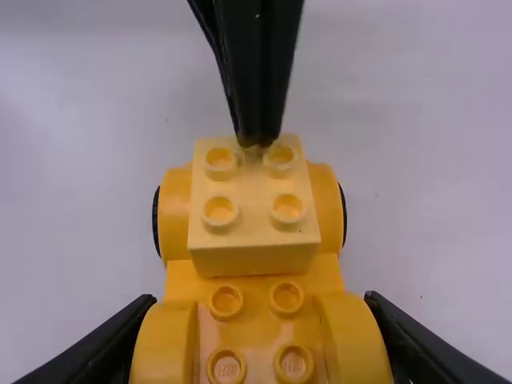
Up or down, and how much, to bring the fingers in line with the yellow block at pixel <253, 223> in the wrist camera picture? Reply in plain English.

In the wrist view, the vertical jog that puts the tool tip in line with the yellow block at pixel <253, 223> is 0.031 meters up.

